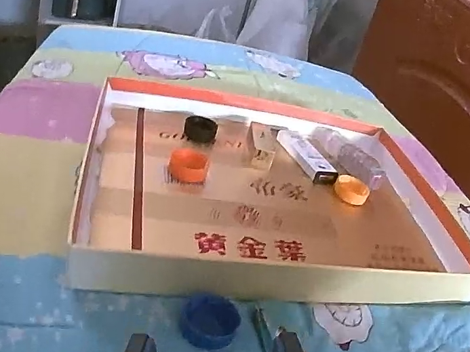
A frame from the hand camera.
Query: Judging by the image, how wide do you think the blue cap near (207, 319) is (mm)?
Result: It's about 30 millimeters across.
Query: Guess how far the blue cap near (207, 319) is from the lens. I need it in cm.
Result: The depth is 21.5 centimeters.
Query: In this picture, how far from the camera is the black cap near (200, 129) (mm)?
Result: 358 millimeters.
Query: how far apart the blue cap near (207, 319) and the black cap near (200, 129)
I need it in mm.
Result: It's about 198 millimeters.
